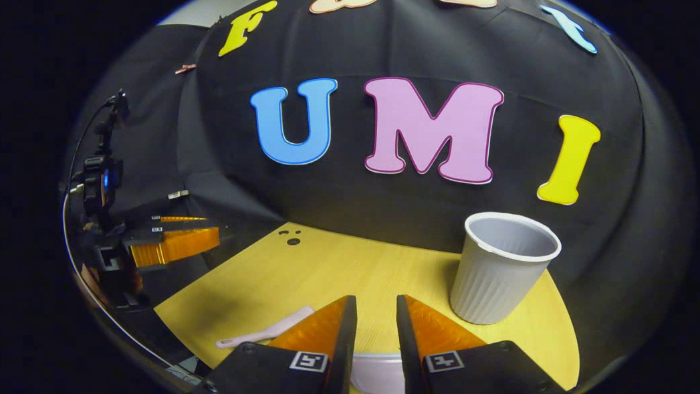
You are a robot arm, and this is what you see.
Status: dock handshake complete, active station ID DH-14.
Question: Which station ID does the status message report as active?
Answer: The active station ID is DH-14.

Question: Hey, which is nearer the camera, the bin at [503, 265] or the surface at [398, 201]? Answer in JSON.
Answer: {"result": "bin at [503, 265]"}

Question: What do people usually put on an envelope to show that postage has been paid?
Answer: A postage stamp

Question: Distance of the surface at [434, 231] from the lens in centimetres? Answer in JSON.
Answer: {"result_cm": 62.9}

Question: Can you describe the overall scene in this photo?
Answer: A wide-angle view shows a yellowish tabletop in front of a black cloth backdrop decorated with large colourful letters. A pale ribbed container and a few other items are on the table, and dark gripper fingers with orange inner parts reach in from the bottom. Another gripper with similar orange parts is visible on the left.

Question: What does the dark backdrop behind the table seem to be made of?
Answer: It seems to be made of fabric.

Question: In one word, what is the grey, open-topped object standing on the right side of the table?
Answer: Cup

